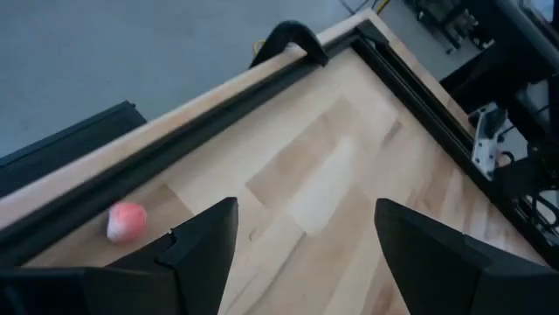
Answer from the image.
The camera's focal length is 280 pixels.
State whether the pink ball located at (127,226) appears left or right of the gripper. Left for the pink ball located at (127,226).
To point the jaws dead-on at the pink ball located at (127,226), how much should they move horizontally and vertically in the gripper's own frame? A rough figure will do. You'd move 11 centimeters left and 5 centimeters down.
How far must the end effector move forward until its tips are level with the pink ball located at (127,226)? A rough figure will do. 6 centimeters from the fingertips.
